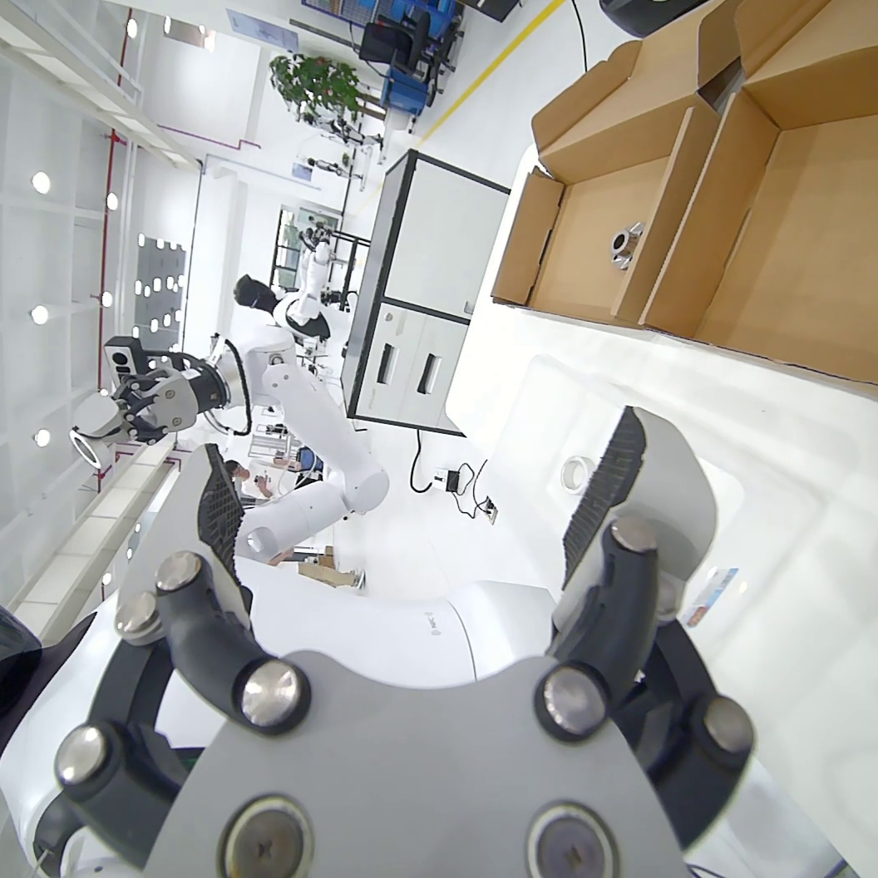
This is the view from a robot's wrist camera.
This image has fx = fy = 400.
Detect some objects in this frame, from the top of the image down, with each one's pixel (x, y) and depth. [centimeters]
1. green potted plant: [311, 86], 389.2 cm
2. brown cardboard box: [629, 141], 46.4 cm
3. gray metal cabinet: [436, 224], 103.3 cm
4. silver metal fitting: [624, 243], 46.9 cm
5. silver metal bolt: [632, 533], 7.3 cm
6. silver metal bolt: [179, 569], 7.4 cm
7. silver metal bolt: [134, 618], 7.0 cm
8. silver metal bolt: [272, 693], 5.6 cm
9. silver metal bolt: [572, 699], 5.4 cm
10. silver metal bolt: [84, 751], 5.6 cm
11. silver metal bolt: [566, 841], 4.2 cm

